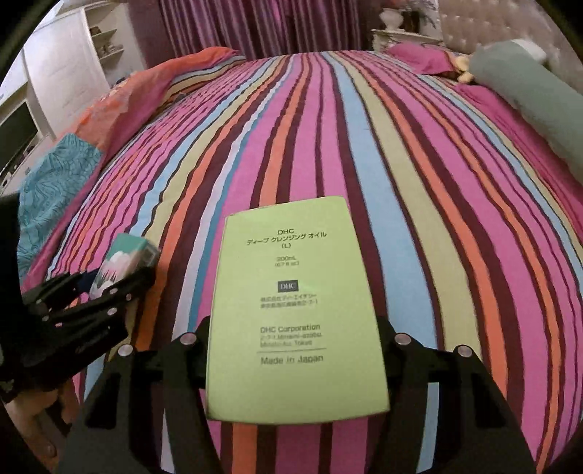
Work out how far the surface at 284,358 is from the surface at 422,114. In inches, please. ~15.8 inches
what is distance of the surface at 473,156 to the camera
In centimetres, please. ~21.7 centimetres
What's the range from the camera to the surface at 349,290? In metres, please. ~0.074 metres
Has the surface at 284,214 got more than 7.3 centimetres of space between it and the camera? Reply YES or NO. YES
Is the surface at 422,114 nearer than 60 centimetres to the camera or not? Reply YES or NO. YES
